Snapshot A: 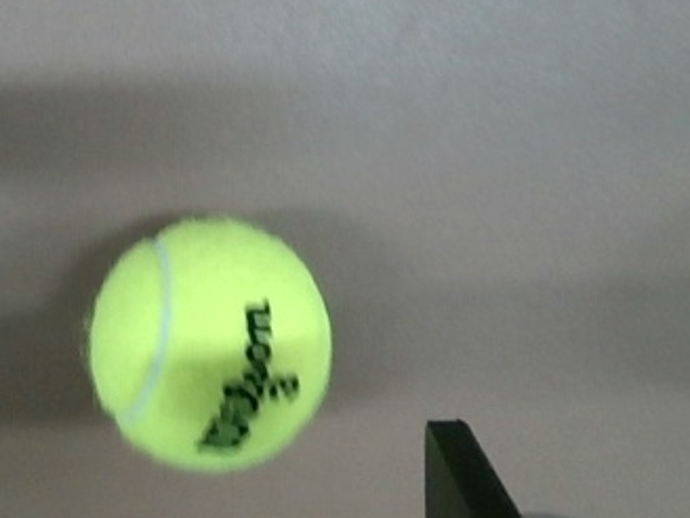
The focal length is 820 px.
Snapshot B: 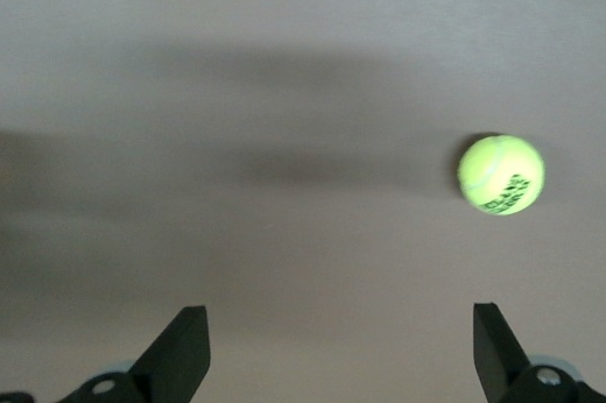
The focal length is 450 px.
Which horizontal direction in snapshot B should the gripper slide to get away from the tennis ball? Left.
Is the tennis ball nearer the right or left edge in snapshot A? Left.
